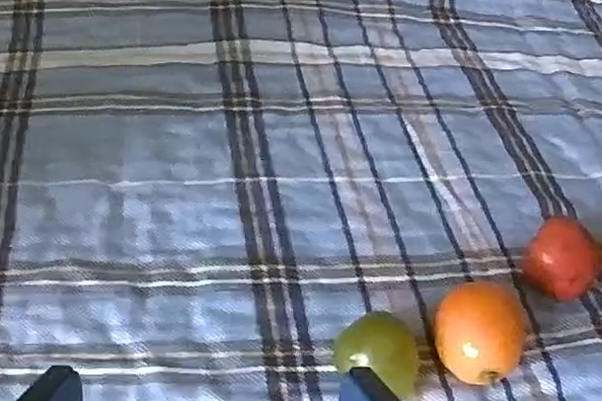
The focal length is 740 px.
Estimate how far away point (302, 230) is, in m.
0.282
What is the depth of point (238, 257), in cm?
27.2
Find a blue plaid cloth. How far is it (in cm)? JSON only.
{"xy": [144, 155], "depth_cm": 31.2}
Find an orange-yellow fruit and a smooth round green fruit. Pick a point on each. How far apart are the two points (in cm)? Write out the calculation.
Orange-yellow fruit: pixel (479, 329), depth ≈ 22.3 cm
Smooth round green fruit: pixel (380, 342), depth ≈ 22.1 cm
Gap in the image plane ≈ 3.3 cm
Depth gap = 22.3 - 22.1 = 0.2 cm
Total distance = √(gap in the image plane² + depth gap²) = √(3.3² + 0.2²) = 3.3 cm
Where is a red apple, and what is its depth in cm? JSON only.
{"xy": [561, 262], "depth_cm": 24.5}
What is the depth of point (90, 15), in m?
0.380
